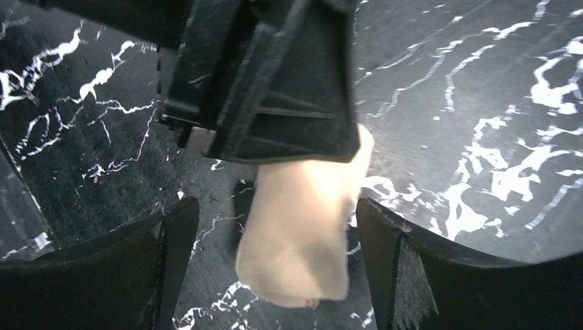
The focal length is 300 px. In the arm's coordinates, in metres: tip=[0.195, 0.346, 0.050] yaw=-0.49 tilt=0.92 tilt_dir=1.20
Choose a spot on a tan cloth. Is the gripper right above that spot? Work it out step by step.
Tan cloth: pixel (322, 188)
Where the gripper would land: (278, 202)
Offset right in the picture ≈ 0.023 m
Offset up in the picture ≈ 0.006 m
Picture right, in the arm's axes = (cos(yaw), sin(yaw)) = (cos(-0.49), sin(-0.49)) = (0.882, -0.471)
Picture up, in the arm's axes = (-sin(yaw), cos(yaw)) = (0.471, 0.882)
Move = offset right * picture right + offset up * picture up = 0.023 * (0.882, -0.471) + 0.006 * (0.471, 0.882) = (0.023, -0.006) m
Target = tip + move = (0.195, 0.346) + (0.023, -0.006) = (0.218, 0.340) m
Length of the move = sqrt(0.023^2 + (-0.006)^2) = 0.024 m
Lined up (within 0.02 m)? 0.024 >= 0.02, so no
